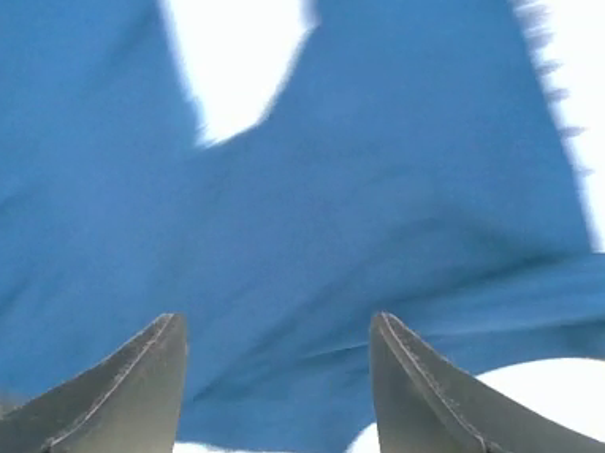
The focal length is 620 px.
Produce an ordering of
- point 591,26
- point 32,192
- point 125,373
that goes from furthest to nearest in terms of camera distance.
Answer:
point 32,192 → point 591,26 → point 125,373

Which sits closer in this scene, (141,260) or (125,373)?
(125,373)

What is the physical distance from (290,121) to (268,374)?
0.132 m

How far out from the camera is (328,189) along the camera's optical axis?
316 millimetres

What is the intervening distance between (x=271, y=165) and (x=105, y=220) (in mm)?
95

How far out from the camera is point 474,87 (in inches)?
12.11

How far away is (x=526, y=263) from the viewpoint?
30.6 cm

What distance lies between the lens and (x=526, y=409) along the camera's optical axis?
0.090m

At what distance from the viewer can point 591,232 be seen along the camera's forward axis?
30.2 centimetres

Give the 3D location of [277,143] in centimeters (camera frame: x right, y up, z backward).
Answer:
(-1.3, 4.3, -32.2)

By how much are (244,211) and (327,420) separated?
11.6cm

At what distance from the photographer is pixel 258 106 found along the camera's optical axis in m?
0.324

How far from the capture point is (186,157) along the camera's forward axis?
330 mm

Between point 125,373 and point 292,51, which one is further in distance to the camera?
point 292,51

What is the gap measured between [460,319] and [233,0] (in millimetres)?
201

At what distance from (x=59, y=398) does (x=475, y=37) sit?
0.274m

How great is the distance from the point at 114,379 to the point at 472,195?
24.2 cm

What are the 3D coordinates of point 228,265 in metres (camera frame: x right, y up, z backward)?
(-0.039, -0.021, -0.327)

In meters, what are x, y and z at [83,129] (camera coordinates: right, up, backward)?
(-0.121, 0.054, -0.340)

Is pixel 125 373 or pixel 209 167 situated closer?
pixel 125 373

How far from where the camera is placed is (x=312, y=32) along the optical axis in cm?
32.1

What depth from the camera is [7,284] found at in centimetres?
34.0

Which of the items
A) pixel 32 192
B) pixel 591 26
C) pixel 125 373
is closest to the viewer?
pixel 125 373
